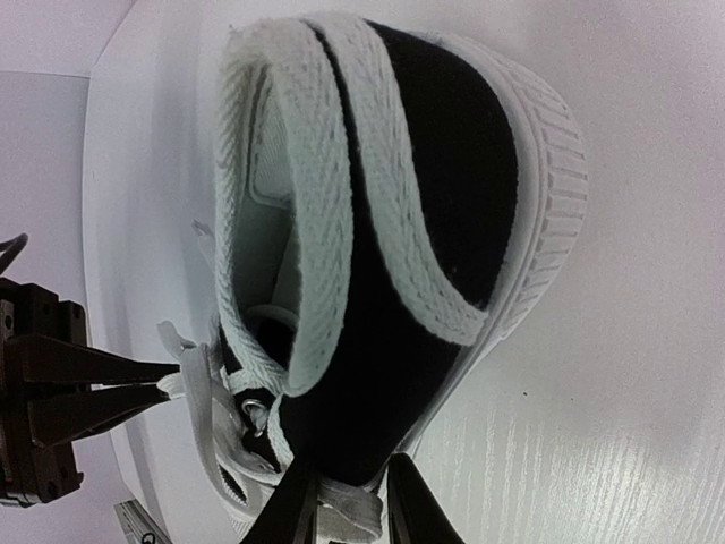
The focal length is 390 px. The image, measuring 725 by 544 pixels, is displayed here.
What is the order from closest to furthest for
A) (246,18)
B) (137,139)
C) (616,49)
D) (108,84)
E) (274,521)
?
(274,521) → (616,49) → (246,18) → (137,139) → (108,84)

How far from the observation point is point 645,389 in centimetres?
8.9

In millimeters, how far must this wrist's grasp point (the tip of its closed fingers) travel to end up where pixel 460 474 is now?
61

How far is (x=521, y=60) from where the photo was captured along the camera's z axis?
0.340ft

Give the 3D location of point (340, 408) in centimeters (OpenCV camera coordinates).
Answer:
(-0.3, 2.7, 7.5)

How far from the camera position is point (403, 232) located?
6.2 cm

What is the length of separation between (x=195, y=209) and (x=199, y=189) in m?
0.014

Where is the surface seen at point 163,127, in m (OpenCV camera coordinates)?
(-0.151, -0.115, 0.269)

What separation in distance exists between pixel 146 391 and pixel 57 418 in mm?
42

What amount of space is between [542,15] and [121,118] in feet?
1.352

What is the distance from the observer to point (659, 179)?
8.3cm

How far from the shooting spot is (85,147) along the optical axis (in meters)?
0.484

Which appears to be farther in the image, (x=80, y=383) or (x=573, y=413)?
(x=80, y=383)

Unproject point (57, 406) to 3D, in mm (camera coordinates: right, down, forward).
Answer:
(-119, 53, 118)

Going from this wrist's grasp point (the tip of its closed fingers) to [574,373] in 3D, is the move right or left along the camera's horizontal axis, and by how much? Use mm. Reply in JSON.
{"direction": "right", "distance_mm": 68}

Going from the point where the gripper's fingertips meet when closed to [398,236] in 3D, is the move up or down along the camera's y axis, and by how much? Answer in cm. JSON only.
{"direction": "up", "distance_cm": 5.8}

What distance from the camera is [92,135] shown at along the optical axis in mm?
448

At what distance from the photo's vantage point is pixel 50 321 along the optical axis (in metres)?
0.156

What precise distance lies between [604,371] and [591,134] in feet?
0.229

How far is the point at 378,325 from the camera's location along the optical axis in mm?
68

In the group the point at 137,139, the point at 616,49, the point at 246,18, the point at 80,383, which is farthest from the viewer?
the point at 137,139

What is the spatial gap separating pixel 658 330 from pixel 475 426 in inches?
2.78

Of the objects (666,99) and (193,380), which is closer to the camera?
(666,99)

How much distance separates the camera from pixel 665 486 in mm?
82

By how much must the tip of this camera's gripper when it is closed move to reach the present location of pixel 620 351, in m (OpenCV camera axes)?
(0.078, -0.029, 0.001)

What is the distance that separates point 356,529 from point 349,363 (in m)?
0.047
